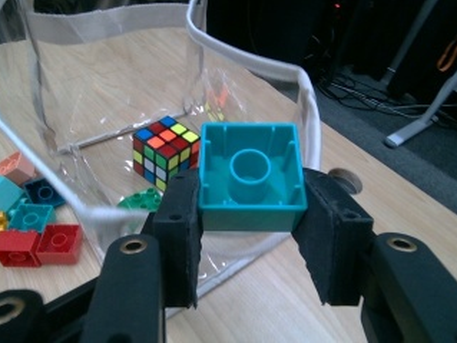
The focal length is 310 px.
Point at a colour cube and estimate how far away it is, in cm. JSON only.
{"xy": [165, 144], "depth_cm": 34.1}
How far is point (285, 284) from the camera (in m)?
0.311
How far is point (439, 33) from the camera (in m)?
1.676
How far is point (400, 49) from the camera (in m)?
1.946
